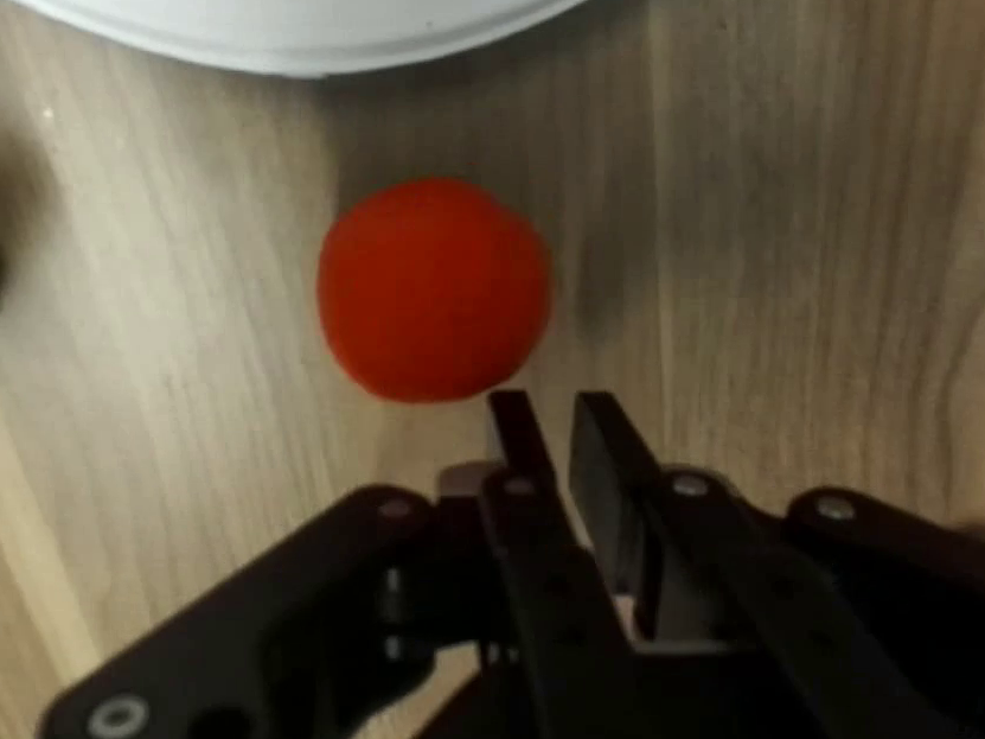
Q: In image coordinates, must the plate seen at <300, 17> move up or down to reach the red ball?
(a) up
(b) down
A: b
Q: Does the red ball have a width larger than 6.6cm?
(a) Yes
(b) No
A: b
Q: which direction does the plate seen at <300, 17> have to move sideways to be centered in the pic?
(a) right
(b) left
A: a
